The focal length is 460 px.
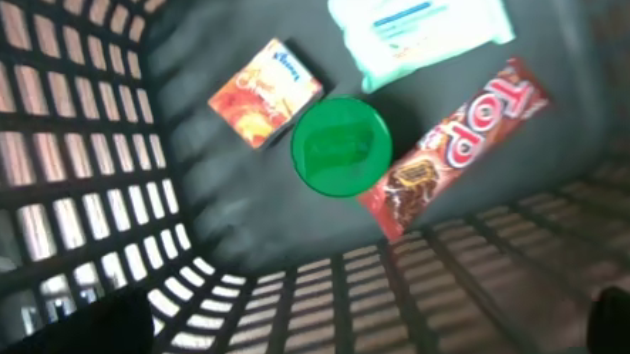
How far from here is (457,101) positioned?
36.8 cm

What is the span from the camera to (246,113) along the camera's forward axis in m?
0.35

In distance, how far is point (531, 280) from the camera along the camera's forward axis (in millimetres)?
229

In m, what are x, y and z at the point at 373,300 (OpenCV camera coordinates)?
(0.034, 0.070, 0.265)

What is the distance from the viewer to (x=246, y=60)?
1.243ft

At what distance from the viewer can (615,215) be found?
27.3 cm

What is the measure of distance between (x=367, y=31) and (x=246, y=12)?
0.10m

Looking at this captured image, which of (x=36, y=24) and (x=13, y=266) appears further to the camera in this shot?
(x=36, y=24)

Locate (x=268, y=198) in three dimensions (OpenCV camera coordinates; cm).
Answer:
(-3.7, 1.7, 38.5)

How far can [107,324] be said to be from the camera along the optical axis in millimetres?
86

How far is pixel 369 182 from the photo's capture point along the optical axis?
296 mm

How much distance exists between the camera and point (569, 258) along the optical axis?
240 mm

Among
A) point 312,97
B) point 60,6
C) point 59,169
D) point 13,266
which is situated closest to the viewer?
point 13,266

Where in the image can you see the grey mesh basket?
(53, 178)

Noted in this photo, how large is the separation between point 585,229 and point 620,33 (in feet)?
0.55

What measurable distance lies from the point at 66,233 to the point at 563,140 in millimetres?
354

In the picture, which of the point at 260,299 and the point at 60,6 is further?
the point at 260,299

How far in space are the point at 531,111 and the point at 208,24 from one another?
27.1 centimetres
